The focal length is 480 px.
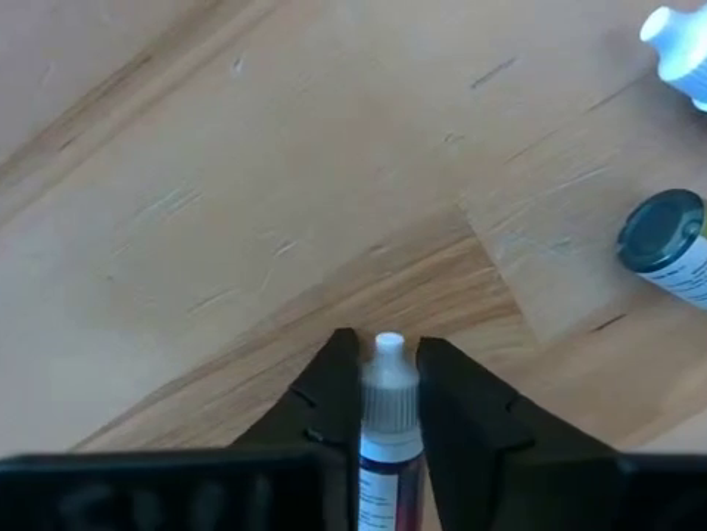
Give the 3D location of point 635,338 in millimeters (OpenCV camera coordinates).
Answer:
(69, 18, 116)

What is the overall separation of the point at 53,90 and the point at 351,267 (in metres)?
0.067

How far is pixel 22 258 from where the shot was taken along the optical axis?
99 mm

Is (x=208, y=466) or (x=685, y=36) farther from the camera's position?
(x=685, y=36)

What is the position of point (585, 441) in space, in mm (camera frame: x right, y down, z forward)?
(30, 23, 62)

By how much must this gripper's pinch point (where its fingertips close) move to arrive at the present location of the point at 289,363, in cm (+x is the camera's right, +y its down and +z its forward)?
(-2.4, 0.3, 0.1)

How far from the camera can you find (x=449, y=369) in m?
0.085

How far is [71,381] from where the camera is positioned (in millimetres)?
108

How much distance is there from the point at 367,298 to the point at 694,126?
0.259ft

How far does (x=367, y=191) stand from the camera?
3.94 inches

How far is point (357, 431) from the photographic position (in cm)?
6.9

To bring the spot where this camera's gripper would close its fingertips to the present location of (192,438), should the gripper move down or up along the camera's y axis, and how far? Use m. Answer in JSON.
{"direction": "down", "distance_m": 0.022}

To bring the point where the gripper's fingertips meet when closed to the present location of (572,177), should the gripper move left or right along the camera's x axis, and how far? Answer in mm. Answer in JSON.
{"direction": "right", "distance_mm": 38}

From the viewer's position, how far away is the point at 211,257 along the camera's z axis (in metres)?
0.102

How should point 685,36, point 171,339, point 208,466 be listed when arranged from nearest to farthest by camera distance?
point 208,466, point 685,36, point 171,339

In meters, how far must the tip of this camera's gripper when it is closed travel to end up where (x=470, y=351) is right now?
0.019

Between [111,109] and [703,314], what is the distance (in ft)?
0.461

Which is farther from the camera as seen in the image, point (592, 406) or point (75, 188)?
point (592, 406)

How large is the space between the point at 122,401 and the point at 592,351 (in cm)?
11.3

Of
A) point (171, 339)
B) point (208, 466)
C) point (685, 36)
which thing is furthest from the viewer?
point (171, 339)

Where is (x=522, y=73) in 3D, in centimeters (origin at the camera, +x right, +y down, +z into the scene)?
(3.4, -3.8, 9.5)

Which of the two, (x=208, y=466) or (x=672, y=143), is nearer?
(x=208, y=466)

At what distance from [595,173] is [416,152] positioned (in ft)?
0.130

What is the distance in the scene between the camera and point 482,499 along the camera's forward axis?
66 mm

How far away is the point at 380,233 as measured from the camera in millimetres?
103

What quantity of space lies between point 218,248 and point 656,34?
94 mm

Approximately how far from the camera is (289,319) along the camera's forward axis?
10.7cm
